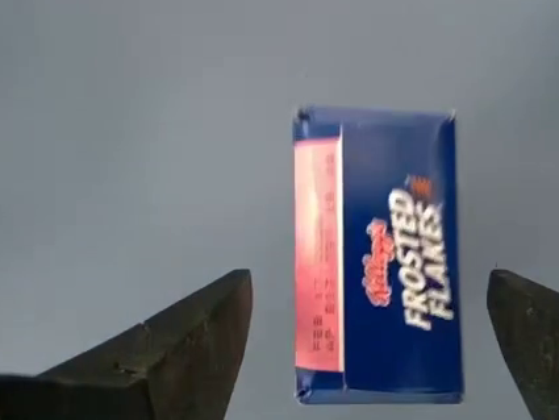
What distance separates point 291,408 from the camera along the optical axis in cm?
21.8

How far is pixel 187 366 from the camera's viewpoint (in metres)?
0.07

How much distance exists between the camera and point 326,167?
10.0 centimetres

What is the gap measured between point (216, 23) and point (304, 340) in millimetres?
203

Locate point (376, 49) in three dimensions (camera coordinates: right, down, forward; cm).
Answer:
(5.3, -8.7, 22.7)

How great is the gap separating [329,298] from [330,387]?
20 mm

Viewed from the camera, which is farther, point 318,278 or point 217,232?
point 217,232

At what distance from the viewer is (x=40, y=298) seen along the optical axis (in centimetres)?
24.7

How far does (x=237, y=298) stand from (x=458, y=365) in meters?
0.05

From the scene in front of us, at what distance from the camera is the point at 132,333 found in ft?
0.24

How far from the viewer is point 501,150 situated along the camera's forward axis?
21.0cm

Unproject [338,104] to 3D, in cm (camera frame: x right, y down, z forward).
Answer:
(3.2, -5.7, 22.8)

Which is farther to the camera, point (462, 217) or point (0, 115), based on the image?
point (0, 115)

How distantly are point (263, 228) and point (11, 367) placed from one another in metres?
0.16

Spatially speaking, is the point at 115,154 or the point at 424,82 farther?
the point at 115,154

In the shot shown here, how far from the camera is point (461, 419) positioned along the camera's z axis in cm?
20.4

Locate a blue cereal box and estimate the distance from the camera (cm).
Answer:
(375, 256), 9.6 cm

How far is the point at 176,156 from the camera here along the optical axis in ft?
0.79
